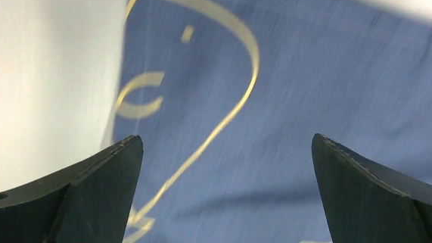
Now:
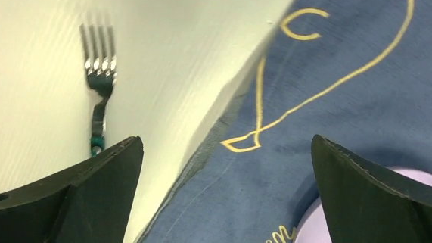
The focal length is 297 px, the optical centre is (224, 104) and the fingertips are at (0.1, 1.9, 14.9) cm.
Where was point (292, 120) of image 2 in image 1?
[179, 186]
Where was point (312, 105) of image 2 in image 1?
[192, 167]
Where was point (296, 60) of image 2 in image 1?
[146, 135]
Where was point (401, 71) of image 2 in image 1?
[274, 104]
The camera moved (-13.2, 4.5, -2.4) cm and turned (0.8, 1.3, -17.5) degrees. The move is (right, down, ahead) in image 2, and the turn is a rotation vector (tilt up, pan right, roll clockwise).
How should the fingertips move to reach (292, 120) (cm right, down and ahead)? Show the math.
Match in image 1: (179, 186)
Lens distortion: small
With the camera's turn undone = (179, 186) rotated by (-0.8, -1.3, 17.5) degrees = (149, 172)
Disparity in x = 149 − 292 = -143 px
Pixels from centre = 149 − 224 = -75 px
Depth = (focal length × move right − pixels from centre × move ahead) ÷ disparity = (297 × (-13.2) − (-75) × (-2.4)) ÷ (-143) = (-3920.4 − 180) ÷ (-143) = -4100.4 ÷ (-143) = 28.7 cm
Right of the camera = (x − centre x) × depth ÷ focal length = (292 − 224) × 28.7 ÷ 297 = 6.6 cm
Down from the camera = (y − centre y) × depth ÷ focal length = (120 − 104) × 28.7 ÷ 297 = 1.5 cm
Offset = (right, down, depth) − fingertips = (6.6, 1.5, 28.7) − (0.1, 1.9, 14.9) = (6.5, -0.4, 13.8) cm
Between the fingers? no
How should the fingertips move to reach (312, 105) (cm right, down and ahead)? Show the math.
Match in image 1: (192, 167)
Lens distortion: small
With the camera's turn undone = (192, 167) rotated by (-0.8, -1.3, 17.5) degrees = (167, 158)
Disparity in x = 167 − 312 = -145 px
Pixels from centre = 167 − 224 = -57 px
Depth = (focal length × move right − pixels from centre × move ahead) ÷ disparity = (297 × (-13.2) − (-57) × (-2.4)) ÷ (-145) = (-3920.4 − 136.8) ÷ (-145) = -4057.2 ÷ (-145) = 28.0 cm
Right of the camera = (x − centre x) × depth ÷ focal length = (312 − 224) × 28.0 ÷ 297 = 8.3 cm
Down from the camera = (y − centre y) × depth ÷ focal length = (105 − 104) × 28.0 ÷ 297 = 0.1 cm
Offset = (right, down, depth) − fingertips = (8.3, 0.1, 28.0) − (0.1, 1.9, 14.9) = (8.2, -1.8, 13.1) cm
Between the fingers? no
